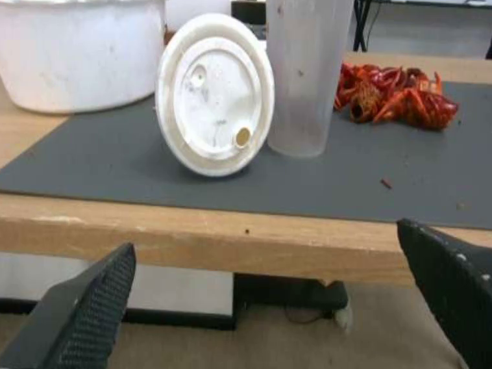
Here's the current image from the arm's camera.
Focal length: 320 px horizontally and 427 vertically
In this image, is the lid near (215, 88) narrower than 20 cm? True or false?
True.
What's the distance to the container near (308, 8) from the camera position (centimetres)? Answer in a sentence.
The estimated depth of the container near (308, 8) from the camera is 23.2 cm.
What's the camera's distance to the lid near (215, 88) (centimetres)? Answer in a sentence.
The camera sees the lid near (215, 88) at a depth of 22.4 cm.
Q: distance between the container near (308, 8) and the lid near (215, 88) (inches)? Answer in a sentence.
Taking depth into account, the container near (308, 8) and the lid near (215, 88) are 3.3 in apart.
